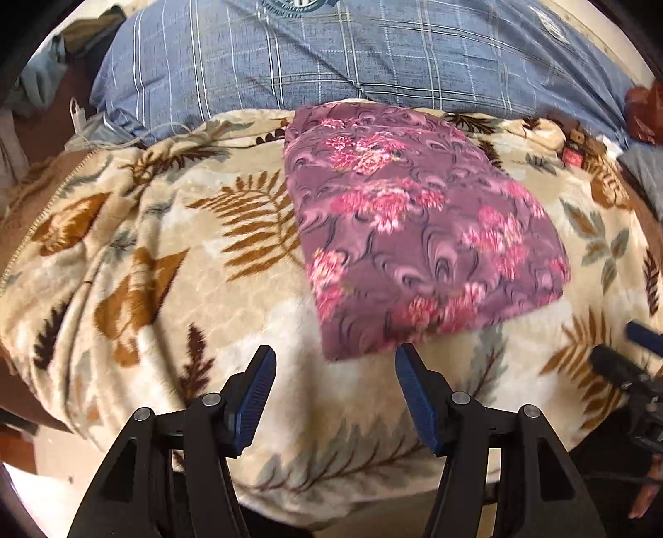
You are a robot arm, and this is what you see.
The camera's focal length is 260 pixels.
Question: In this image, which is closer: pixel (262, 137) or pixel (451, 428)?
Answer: pixel (451, 428)

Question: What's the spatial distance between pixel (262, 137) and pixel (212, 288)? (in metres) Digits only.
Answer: 0.292

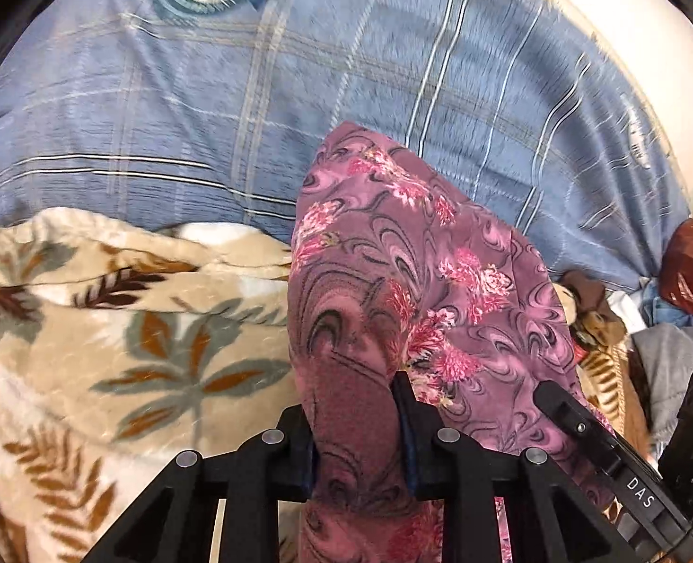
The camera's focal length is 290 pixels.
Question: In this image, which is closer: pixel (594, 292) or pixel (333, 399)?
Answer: pixel (333, 399)

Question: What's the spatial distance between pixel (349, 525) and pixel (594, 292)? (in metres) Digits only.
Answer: 0.531

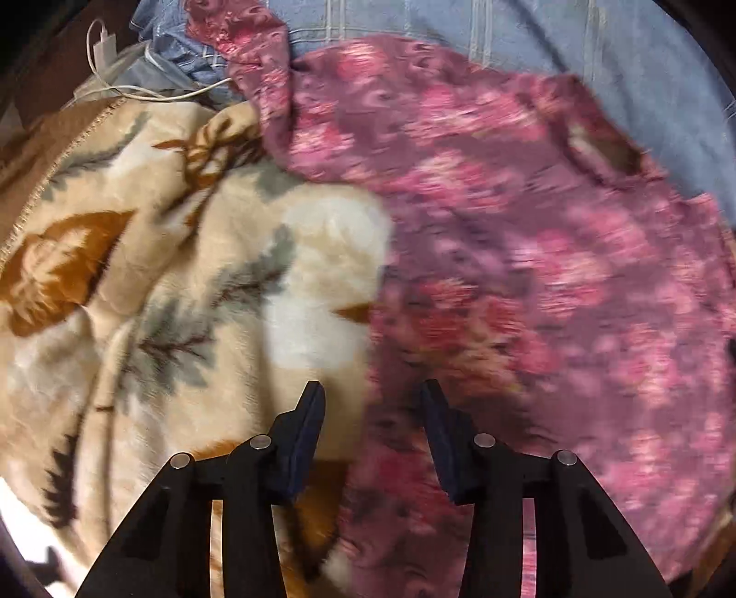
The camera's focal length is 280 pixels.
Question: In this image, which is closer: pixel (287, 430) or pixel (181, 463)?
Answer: pixel (181, 463)

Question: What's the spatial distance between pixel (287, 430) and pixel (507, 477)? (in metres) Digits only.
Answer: 0.067

